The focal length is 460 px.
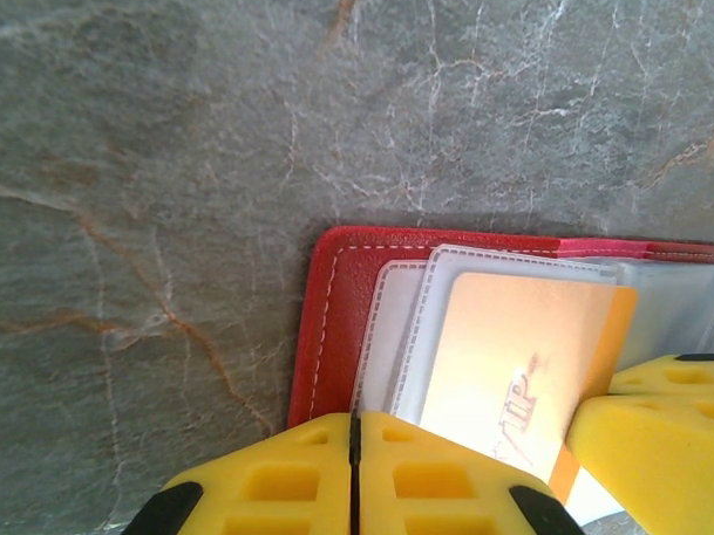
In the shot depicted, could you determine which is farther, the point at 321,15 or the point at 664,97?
the point at 664,97

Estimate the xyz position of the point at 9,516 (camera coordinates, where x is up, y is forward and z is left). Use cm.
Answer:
(-3.8, 7.0, 5.3)

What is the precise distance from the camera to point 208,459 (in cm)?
8.4

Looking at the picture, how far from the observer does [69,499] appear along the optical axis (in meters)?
0.073

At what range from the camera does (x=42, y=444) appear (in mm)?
68

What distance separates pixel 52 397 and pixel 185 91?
48 mm

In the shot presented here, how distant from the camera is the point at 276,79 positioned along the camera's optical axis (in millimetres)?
67

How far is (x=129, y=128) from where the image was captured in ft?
0.197

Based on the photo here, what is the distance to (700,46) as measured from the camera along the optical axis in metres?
0.113

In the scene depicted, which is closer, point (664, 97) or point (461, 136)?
point (461, 136)

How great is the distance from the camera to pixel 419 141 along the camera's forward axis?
0.083m

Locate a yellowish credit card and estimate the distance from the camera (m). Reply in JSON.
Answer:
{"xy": [511, 358], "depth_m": 0.105}

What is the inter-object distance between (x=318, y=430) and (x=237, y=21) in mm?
66

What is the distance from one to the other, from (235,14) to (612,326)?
108 millimetres

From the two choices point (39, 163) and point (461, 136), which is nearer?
point (39, 163)

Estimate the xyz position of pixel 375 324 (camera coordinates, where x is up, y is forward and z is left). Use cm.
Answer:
(-1.1, 8.7, -0.4)

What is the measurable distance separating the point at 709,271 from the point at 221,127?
0.161 meters

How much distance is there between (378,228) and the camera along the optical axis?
8.3 cm
